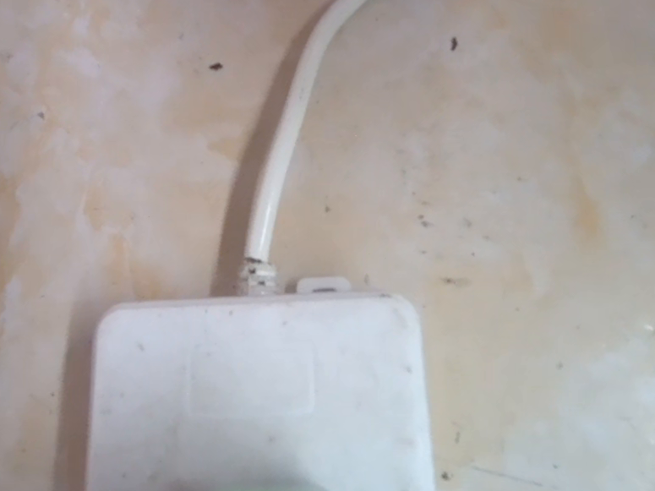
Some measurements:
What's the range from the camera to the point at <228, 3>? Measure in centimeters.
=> The depth is 19.0 cm.
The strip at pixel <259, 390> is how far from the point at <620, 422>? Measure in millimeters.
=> About 95 mm.
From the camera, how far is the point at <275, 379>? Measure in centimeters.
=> Its depth is about 12.6 cm.
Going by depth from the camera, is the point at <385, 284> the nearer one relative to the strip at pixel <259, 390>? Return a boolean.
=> False
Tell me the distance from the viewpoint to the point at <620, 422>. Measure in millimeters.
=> About 155 mm.
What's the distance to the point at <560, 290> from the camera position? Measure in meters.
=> 0.163 m or so.
